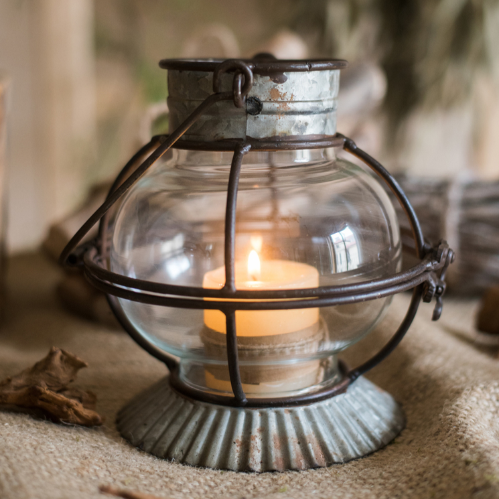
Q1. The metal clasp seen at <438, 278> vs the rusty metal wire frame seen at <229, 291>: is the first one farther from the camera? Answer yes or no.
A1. yes

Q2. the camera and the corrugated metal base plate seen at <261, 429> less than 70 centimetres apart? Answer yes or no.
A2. yes

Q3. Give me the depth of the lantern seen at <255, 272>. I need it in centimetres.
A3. 43.8

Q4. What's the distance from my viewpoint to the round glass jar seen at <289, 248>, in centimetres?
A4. 42.9

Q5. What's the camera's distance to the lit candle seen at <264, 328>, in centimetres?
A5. 43.5

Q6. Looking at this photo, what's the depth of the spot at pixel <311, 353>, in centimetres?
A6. 44.8

